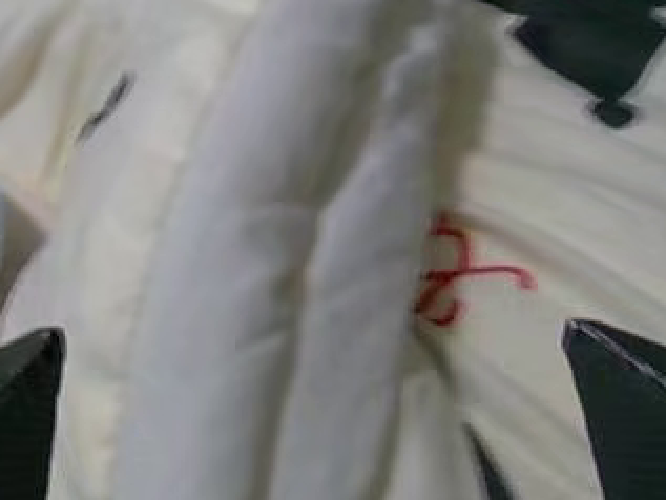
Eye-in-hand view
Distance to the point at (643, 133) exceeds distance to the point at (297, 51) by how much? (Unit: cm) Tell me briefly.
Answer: Close to 9.6 centimetres.
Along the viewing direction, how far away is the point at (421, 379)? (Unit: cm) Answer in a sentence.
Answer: That's 25.3 centimetres.
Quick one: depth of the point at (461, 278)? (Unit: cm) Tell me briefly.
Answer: 30.2 centimetres.
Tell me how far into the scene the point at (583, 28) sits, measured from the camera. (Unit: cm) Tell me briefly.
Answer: Looks like 38.8 centimetres.
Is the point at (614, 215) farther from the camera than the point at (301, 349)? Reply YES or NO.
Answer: YES.
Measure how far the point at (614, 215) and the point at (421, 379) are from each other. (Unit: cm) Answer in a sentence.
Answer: My estimate is 10.0 centimetres.
